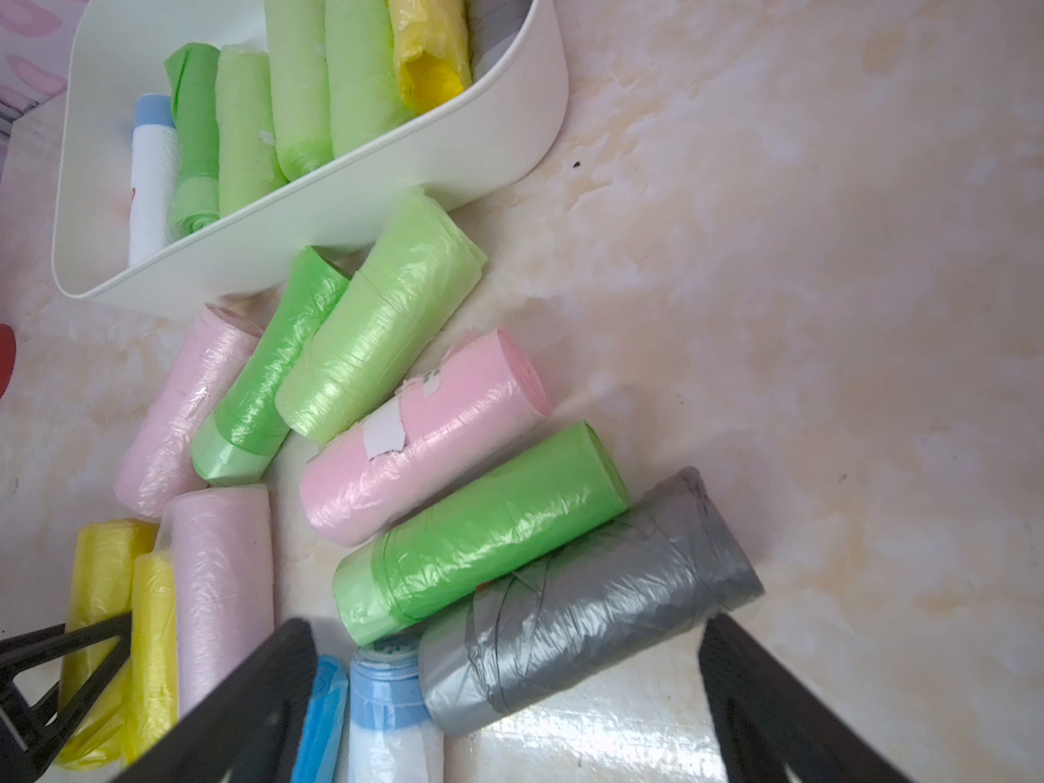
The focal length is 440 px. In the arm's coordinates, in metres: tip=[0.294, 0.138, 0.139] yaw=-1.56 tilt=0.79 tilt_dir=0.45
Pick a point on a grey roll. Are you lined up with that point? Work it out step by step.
Grey roll: at (592, 596)
Where the gripper would land, going straight down: (588, 580)
Offset right in the image ≈ 0.001 m
Offset up in the image ≈ -0.005 m
Image right, in the arm's axes = (cos(yaw), sin(yaw)) = (cos(-1.56), sin(-1.56)) = (0.011, -1.000)
Image up, in the arm's axes = (-sin(yaw), cos(yaw)) = (1.000, 0.011)
Move = offset right × image right + offset up × image up = 0.001 × (0.011, -1.000) + (-0.005) × (1.000, 0.011) = (-0.005, -0.001) m
Goal = tip + move = (0.294, 0.138) + (-0.005, -0.001) = (0.289, 0.137) m
Length of the move = √((-0.005)² + (-0.001)²) = 0.005 m
Lined up (within 0.02 m)? 0.005 < 0.02, so yes
